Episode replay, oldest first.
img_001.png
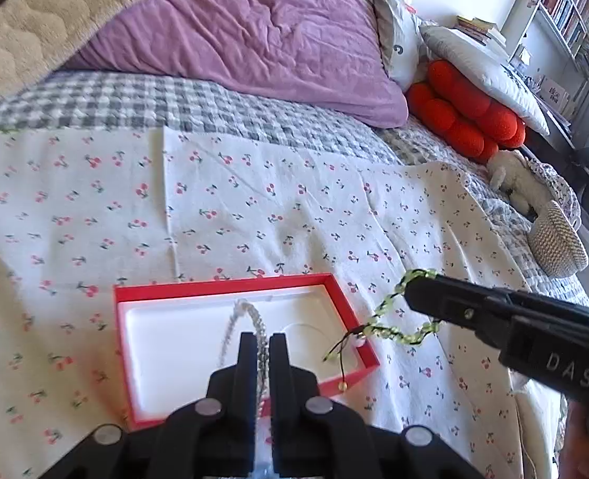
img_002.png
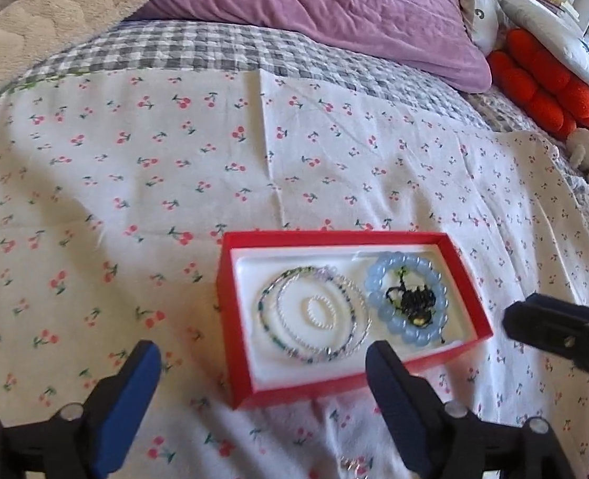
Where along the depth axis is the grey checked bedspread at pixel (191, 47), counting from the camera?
327 mm
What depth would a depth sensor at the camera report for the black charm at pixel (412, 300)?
196 mm
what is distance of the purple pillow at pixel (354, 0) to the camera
477 mm
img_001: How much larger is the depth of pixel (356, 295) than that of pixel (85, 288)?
111 mm
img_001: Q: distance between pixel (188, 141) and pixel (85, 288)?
205 mm
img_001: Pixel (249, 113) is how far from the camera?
468 mm
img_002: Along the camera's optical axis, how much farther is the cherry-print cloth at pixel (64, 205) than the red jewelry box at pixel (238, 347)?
40 mm
